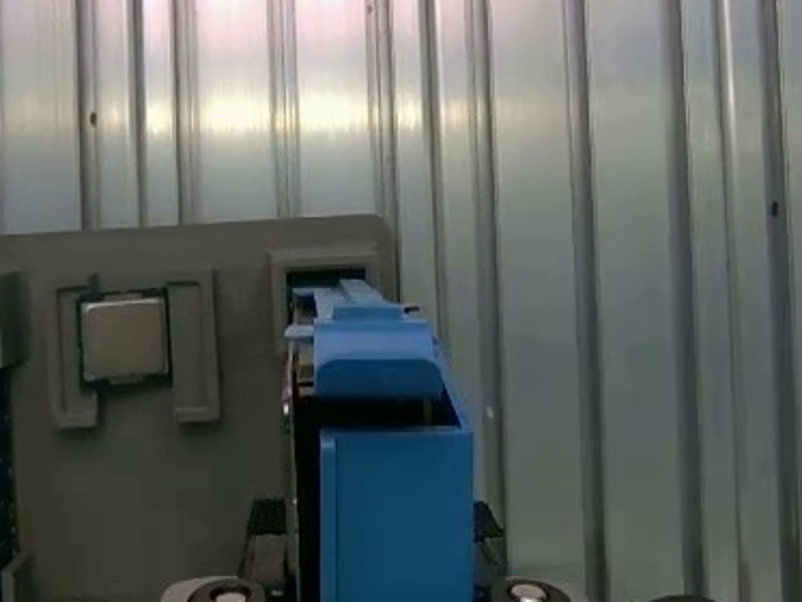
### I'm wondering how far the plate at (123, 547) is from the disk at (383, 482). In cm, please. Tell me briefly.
About 25.7 centimeters.

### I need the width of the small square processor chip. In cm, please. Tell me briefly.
Something like 3.2 centimeters.

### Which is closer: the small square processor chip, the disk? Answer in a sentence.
It's the disk.

